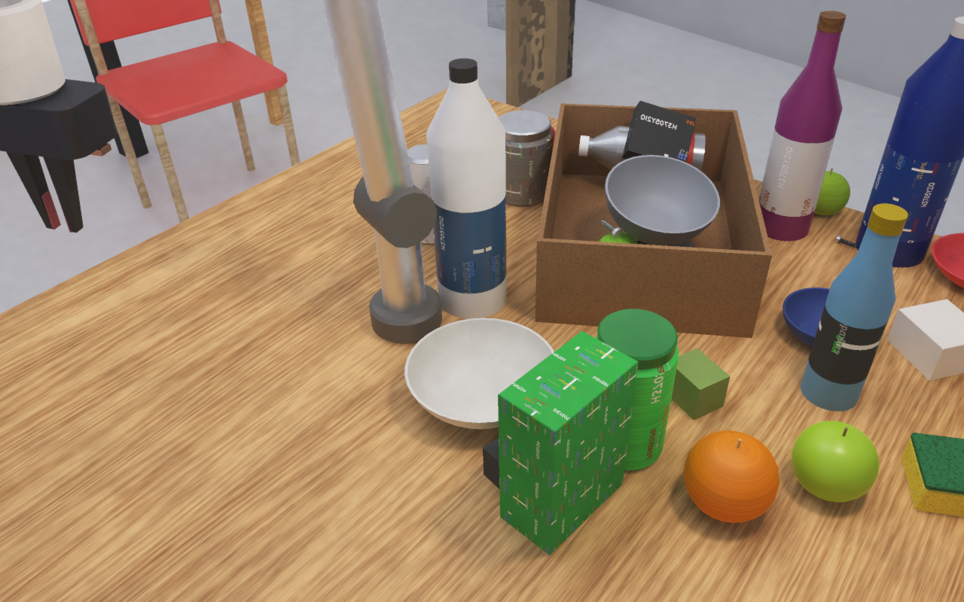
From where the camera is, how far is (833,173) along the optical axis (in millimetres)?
1131

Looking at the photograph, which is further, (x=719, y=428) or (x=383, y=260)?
(x=383, y=260)

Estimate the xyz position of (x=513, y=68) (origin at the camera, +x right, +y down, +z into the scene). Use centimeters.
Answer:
(12.2, -90.6, 308.4)

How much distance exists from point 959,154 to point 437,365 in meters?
0.68

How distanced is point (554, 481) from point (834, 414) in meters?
0.37

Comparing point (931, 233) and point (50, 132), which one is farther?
point (931, 233)

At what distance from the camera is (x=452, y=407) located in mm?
861

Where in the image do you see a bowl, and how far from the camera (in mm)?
(660,199), 1072 mm

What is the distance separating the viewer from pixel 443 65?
11.661ft

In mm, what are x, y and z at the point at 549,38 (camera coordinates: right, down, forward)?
(271, -1054, 3173)

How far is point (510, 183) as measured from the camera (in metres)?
1.17

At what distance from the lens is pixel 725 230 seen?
1.12 m

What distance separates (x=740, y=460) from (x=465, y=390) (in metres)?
0.31

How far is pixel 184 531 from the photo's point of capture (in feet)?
2.45

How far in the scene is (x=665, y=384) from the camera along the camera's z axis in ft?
2.37

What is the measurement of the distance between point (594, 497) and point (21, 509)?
55.6 cm

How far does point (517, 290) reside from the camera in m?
1.03

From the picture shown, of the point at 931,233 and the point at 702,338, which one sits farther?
the point at 931,233
